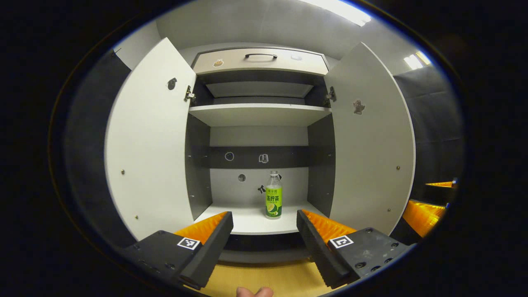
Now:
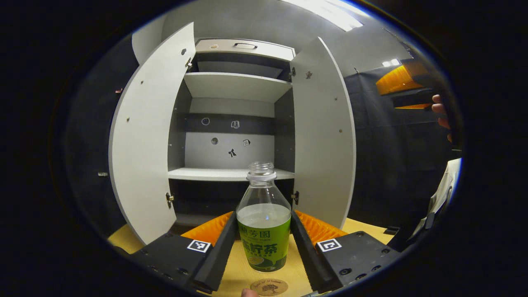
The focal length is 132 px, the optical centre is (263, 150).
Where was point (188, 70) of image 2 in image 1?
[192, 102]
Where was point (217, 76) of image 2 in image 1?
[231, 109]
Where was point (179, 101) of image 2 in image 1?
[191, 140]
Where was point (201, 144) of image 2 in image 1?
[227, 181]
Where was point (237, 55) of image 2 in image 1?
[252, 72]
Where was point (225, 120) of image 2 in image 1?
[252, 154]
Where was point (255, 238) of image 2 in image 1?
moved
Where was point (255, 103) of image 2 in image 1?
[285, 129]
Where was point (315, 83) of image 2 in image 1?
[367, 125]
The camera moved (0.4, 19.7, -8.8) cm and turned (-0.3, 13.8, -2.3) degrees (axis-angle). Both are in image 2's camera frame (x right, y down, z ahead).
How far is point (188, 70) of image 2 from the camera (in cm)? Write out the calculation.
Match in image 1: (192, 102)
Lens distortion: too large to triangulate
Depth by eye ≈ 40.3 cm
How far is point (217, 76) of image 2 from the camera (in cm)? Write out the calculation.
Match in image 1: (231, 109)
Lens distortion: too large to triangulate
Depth by eye ≈ 45.8 cm
